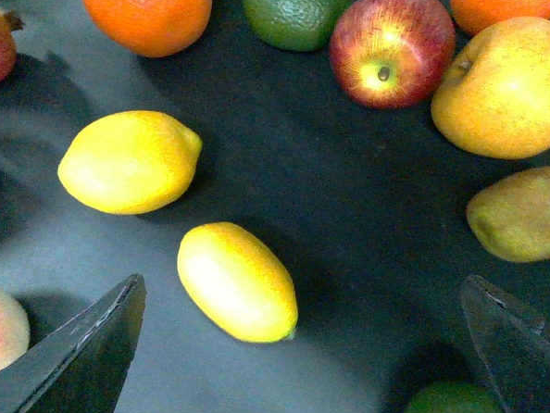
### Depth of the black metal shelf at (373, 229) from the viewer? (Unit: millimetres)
258

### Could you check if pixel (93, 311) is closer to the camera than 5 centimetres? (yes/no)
No.

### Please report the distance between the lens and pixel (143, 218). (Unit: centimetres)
26.2

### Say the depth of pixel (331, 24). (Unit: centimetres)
28.0

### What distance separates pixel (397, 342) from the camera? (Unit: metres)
0.235

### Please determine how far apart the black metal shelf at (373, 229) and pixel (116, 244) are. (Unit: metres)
0.180

